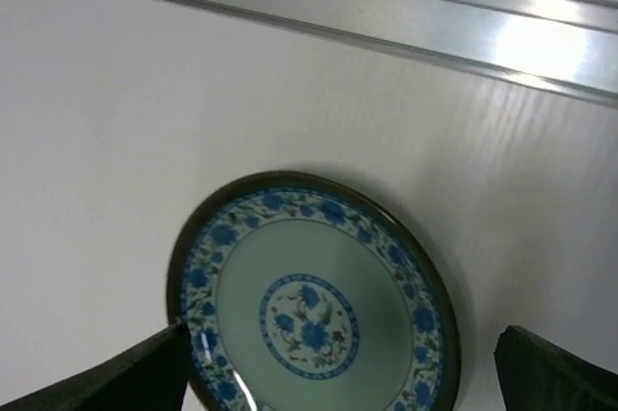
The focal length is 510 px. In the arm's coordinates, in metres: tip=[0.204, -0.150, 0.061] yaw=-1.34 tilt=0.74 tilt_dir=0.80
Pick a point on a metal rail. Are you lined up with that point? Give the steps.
Metal rail: pixel (447, 25)
Spot straight below the gripper: (414, 280)
Offset right in the picture: about 0.007 m
Offset up in the picture: about 0.096 m
Picture right, in the arm's axes = (cos(yaw), sin(yaw)) = (cos(-1.34), sin(-1.34)) = (0.229, -0.973)
Picture up, in the arm's axes = (-sin(yaw), cos(yaw)) = (0.973, 0.229)
Move = offset right * picture right + offset up * picture up = 0.007 * (0.229, -0.973) + 0.096 * (0.973, 0.229) = (0.095, 0.015) m
Target = tip + move = (0.204, -0.150) + (0.095, 0.015) = (0.299, -0.135) m
Length of the move = sqrt(0.095^2 + 0.015^2) = 0.096 m
Lined up (within 0.02 m)? 0.096 >= 0.02, so no
